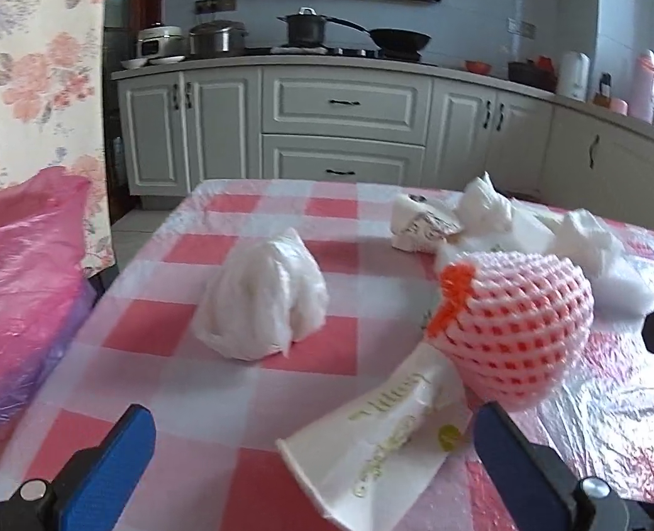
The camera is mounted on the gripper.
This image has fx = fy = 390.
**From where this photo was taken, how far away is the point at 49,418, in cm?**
17.2

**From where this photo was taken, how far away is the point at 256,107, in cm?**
164.7

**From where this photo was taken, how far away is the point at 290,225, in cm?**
39.3

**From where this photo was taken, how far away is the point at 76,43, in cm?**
48.6

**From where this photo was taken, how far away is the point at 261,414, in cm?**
19.4

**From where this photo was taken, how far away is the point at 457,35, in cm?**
179.8

